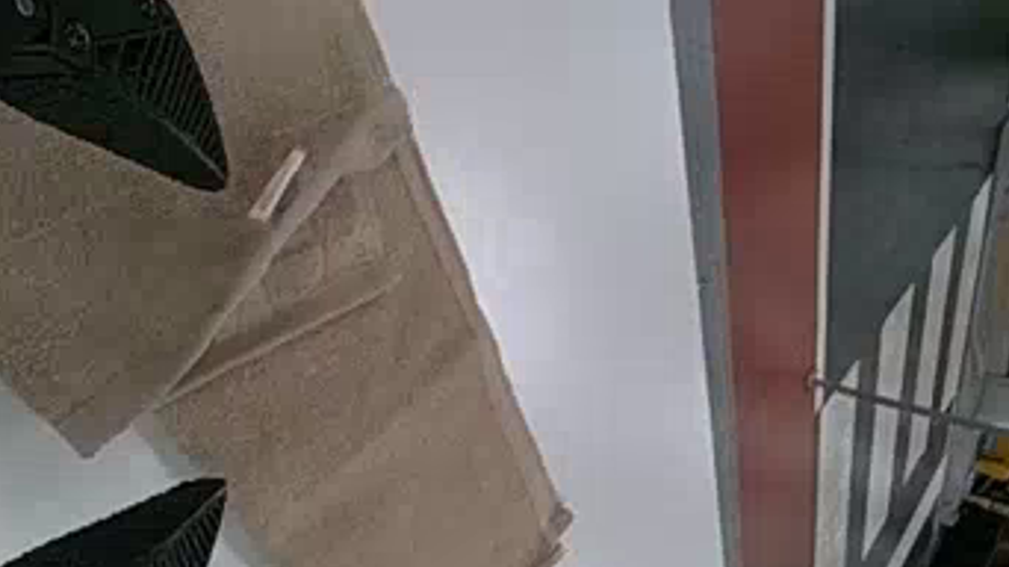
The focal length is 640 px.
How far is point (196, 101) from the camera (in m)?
0.162
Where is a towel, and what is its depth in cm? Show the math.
Pixel: (267, 320)
Endpoints: (62, 437), (464, 274)
Size in the image = √((464 - 62)² + (437 - 274)²) = 434 px
Physical size ≈ 19.4 cm
Distance from the camera = focal length · physical size / size in the image = 640 · 19.4 / 434 = 28.6 cm
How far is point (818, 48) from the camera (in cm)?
243.5
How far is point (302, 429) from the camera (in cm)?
29.7
